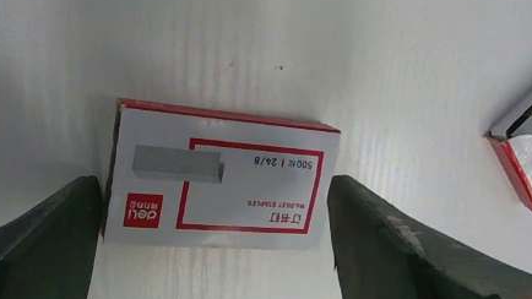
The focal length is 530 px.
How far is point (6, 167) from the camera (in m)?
0.14
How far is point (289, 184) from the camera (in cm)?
16.2
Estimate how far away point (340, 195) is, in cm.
13.3
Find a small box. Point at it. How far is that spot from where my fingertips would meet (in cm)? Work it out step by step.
Where the fingertips would meet: at (213, 186), depth ≈ 14.9 cm
Small box: at (221, 174), depth ≈ 15.3 cm
Forward = object depth − fingertip depth = 15.3 − 14.9 = 0.4 cm
Right of the fingertips ≈ 0.2 cm
Down from the fingertips ≈ -0.3 cm
Total distance = √(forward² + right² + down²) = √(0.4² + 0.2² + (-0.3)²) = 0.5 cm
